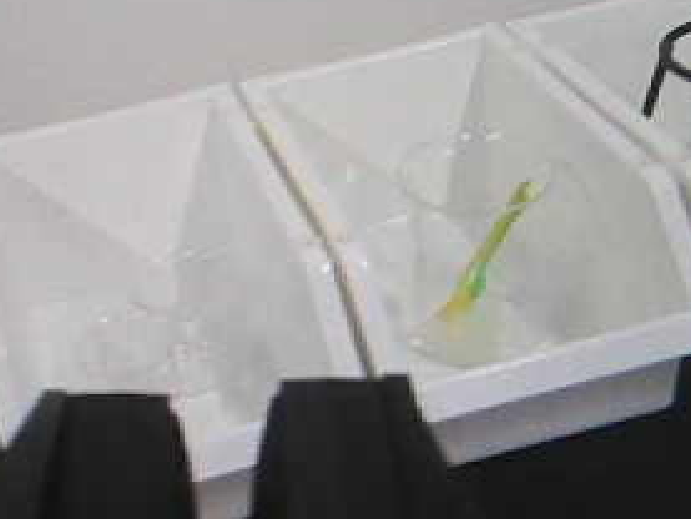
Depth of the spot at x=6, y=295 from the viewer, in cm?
56.1 centimeters.
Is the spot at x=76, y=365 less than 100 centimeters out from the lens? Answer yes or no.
Yes.
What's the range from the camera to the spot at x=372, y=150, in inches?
28.3 inches.
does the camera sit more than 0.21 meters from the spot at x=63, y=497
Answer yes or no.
No.
